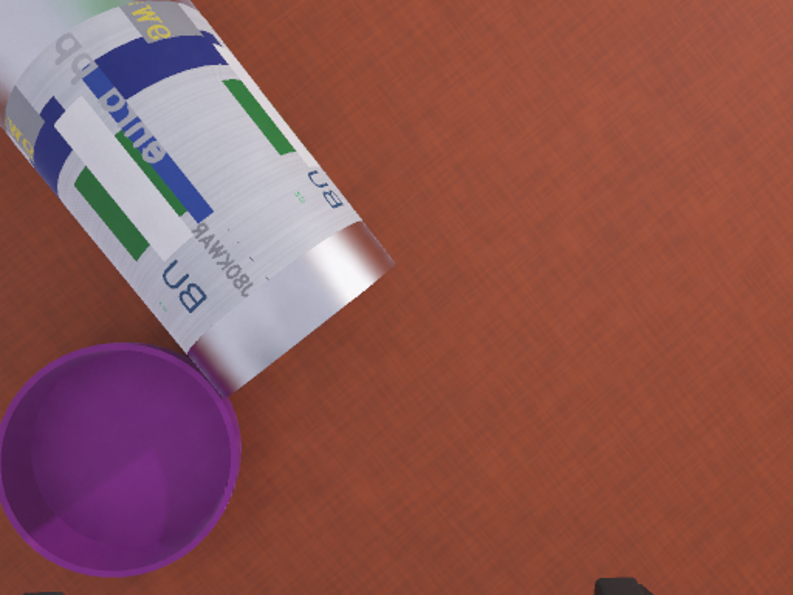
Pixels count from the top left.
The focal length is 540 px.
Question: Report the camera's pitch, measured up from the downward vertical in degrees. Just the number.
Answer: 5

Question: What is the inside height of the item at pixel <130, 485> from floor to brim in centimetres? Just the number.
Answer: 1.2

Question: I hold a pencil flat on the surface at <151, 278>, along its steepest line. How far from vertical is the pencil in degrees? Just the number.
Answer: 47

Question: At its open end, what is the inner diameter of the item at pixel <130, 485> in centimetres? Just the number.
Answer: 6.5

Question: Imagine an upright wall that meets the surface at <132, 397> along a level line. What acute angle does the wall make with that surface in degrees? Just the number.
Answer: 90

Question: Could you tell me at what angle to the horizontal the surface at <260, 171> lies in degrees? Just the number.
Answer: 32

